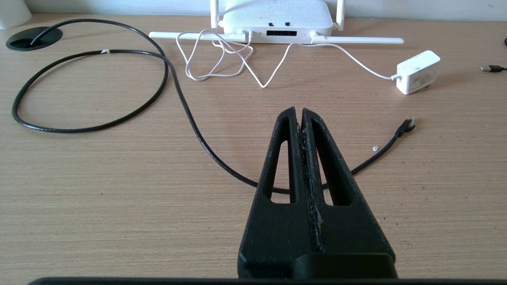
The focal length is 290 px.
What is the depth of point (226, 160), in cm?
33.7
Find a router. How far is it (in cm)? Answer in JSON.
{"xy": [278, 18], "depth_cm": 52.8}
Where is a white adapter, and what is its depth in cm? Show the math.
Position in the image: (417, 71)
Edge pixels: (410, 57), (425, 87)
Apparent size = √((425 - 410)² + (87 - 57)²) = 34 px
Real size ≈ 5.2 cm
Depth = focal length · real size / apparent size = 290 · 5.2 / 34 = 44.4 cm
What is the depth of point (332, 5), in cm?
59.5
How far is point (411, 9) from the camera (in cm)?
59.7
